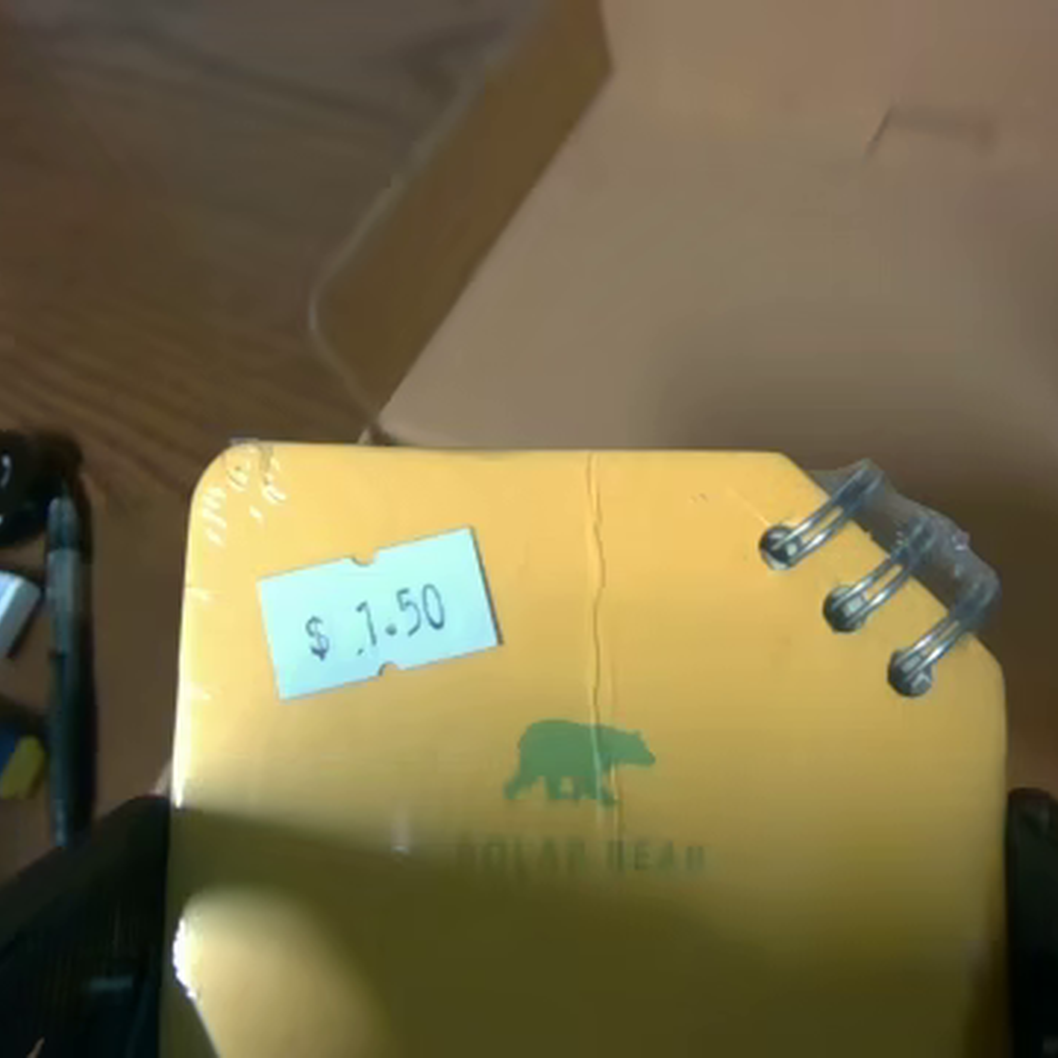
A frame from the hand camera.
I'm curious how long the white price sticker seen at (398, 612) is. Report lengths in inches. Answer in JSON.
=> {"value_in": 0.8}
